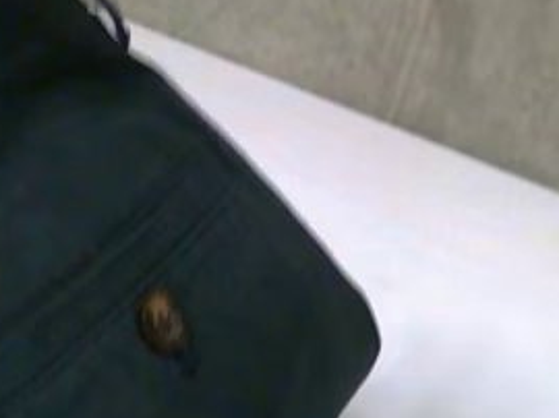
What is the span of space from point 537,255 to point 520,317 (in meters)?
0.09

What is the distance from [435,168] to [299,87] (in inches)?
6.83

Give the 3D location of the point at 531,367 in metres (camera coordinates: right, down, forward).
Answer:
(0.125, 0.079, 0.408)

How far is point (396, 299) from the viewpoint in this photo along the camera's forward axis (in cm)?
44.0

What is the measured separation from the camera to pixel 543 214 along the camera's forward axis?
60.0 cm

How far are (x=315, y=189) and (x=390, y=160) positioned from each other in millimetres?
106

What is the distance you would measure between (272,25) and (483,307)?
393 millimetres

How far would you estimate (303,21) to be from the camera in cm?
73.3

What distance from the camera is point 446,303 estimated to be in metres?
0.45

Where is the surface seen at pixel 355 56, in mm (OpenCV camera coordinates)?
(67, -135, 716)

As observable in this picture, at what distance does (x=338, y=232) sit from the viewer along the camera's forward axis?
0.49 metres

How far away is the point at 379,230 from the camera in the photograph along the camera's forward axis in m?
0.51

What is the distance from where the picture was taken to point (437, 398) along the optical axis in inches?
14.61

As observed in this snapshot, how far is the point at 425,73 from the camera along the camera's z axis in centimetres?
68.6

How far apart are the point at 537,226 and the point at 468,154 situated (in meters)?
0.13

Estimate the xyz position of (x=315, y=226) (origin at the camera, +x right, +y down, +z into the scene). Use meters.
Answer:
(0.022, 0.010, 0.496)

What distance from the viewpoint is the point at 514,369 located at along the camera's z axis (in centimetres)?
40.5
